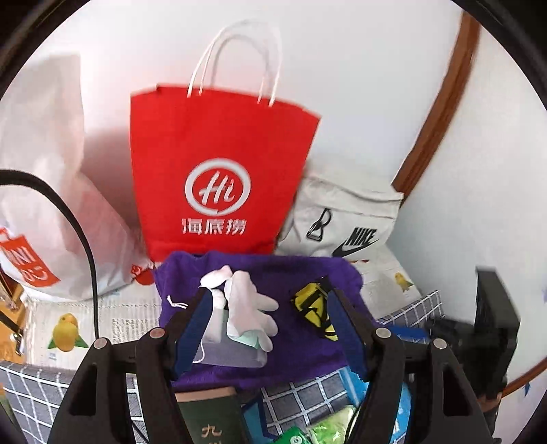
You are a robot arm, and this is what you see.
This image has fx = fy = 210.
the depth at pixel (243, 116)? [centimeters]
20.3 centimeters
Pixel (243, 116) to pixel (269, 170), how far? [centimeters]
8.0 centimeters
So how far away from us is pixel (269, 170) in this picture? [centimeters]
26.1 centimeters
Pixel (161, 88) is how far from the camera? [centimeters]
21.1 centimeters
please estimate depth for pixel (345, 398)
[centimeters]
24.4 centimeters
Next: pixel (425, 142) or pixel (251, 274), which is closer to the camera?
pixel (251, 274)
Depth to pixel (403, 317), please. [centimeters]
37.3 centimeters
